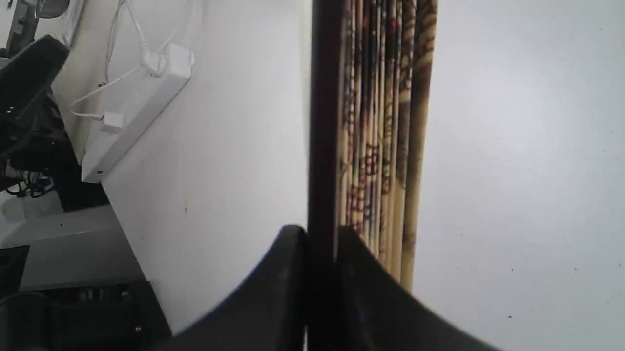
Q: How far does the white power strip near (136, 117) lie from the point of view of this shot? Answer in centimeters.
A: It's roughly 70.6 centimetres from the lens.
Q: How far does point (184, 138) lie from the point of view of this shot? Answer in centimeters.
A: It's roughly 62.1 centimetres from the lens.
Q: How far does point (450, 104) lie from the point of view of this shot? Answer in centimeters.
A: It's roughly 30.0 centimetres from the lens.
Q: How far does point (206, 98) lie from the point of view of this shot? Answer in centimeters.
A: It's roughly 59.1 centimetres from the lens.
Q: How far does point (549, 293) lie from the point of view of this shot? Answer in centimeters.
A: It's roughly 23.6 centimetres from the lens.
